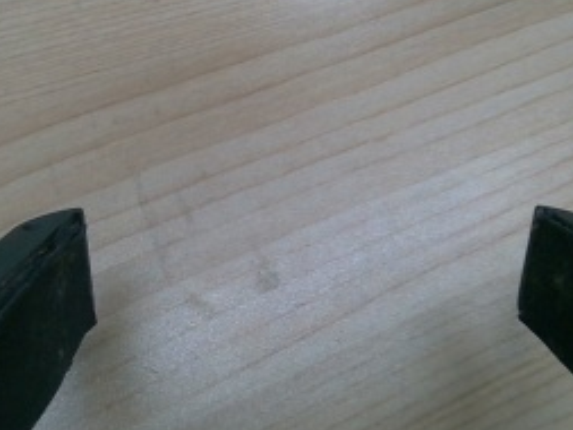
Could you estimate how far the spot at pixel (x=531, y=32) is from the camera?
~154 millimetres
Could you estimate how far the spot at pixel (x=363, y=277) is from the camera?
~118 millimetres
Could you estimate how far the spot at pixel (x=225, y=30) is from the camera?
~143 millimetres
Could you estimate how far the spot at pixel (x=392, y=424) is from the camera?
~106 millimetres
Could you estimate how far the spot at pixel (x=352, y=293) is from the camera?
~116 millimetres
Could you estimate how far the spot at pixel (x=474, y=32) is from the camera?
~151 millimetres
